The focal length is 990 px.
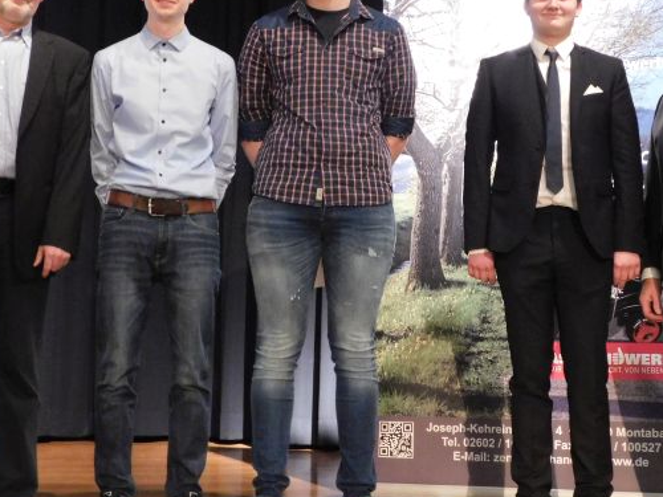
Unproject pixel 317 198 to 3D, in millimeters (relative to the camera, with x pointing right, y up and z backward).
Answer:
(-37, 136, -2680)

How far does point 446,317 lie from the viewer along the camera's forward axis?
354 centimetres

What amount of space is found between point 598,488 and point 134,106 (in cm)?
166

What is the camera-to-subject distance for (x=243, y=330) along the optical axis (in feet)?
16.6

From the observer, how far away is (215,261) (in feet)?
9.19

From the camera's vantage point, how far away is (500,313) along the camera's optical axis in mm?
3480

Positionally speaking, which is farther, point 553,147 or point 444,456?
point 444,456

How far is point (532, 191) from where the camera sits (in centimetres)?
271

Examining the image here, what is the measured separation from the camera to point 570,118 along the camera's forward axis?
2.74 m

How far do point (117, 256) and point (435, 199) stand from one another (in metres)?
1.34

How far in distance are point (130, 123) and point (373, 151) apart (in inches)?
26.8

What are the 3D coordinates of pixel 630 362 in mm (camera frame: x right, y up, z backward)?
(1004, -383, -3289)

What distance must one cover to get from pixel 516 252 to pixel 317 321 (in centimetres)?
231

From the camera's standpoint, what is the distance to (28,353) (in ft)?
8.89

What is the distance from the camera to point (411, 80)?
2.85 metres

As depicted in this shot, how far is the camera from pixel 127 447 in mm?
2771

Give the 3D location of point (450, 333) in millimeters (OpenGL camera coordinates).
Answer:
(424, -303, -3531)

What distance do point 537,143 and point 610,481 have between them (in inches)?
37.6

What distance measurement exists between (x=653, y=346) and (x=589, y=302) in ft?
2.33

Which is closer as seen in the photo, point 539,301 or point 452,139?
point 539,301
